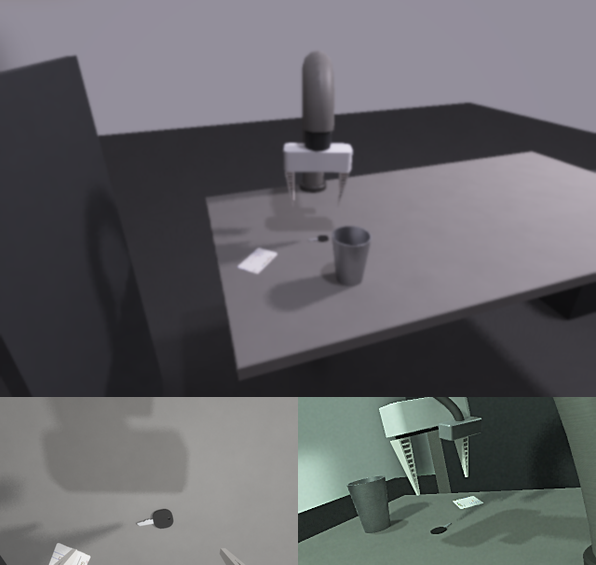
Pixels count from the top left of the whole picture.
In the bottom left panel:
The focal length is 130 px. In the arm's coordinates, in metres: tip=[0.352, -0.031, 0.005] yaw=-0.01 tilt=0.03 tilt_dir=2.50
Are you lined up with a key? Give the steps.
Key: at (159, 519)
Going straight down, the gripper lands at: (150, 505)
Gap right in the picture: about 0.013 m
Gap up in the picture: about -0.019 m
Picture right, in the arm's axes = (cos(yaw), sin(yaw)) = (cos(-0.01), sin(-0.01)) = (1.000, -0.010)
Picture up, in the arm's axes = (-sin(yaw), cos(yaw)) = (0.010, 1.000)
Move = gap right * picture right + gap up * picture up = 0.013 * (1.000, -0.010) + (-0.019) * (0.010, 1.000) = (0.013, -0.019) m
New position = tip + move = (0.352, -0.031) + (0.013, -0.019) = (0.365, -0.050) m
Length of the move = sqrt(0.013^2 + (-0.019)^2) = 0.023 m
Lined up (within 0.02 m)? 0.023 >= 0.02, so no
